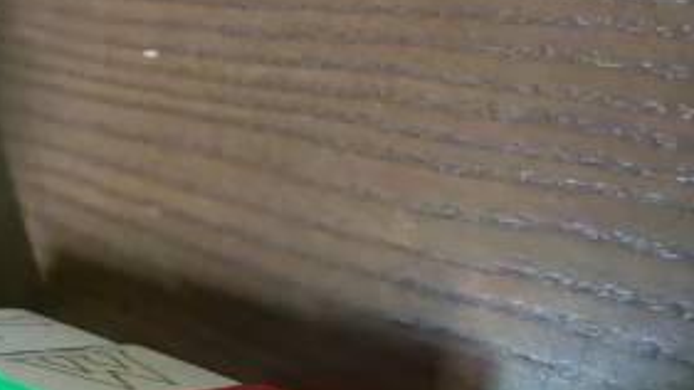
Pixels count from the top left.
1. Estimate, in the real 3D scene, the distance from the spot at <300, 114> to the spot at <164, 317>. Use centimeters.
Roughly 4.2 cm.
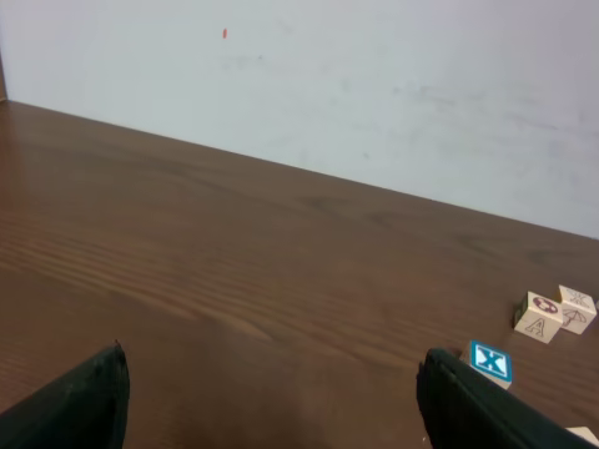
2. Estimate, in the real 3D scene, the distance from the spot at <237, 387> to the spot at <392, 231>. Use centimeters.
Roughly 30.1 cm.
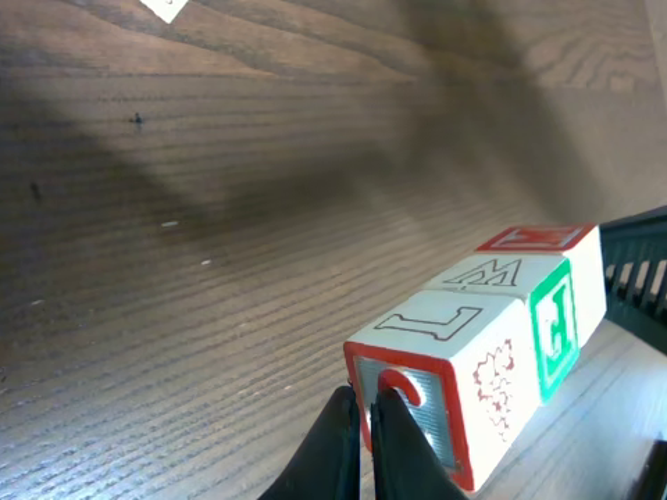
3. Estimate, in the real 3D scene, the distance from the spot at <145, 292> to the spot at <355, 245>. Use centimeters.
Roughly 9.5 cm.
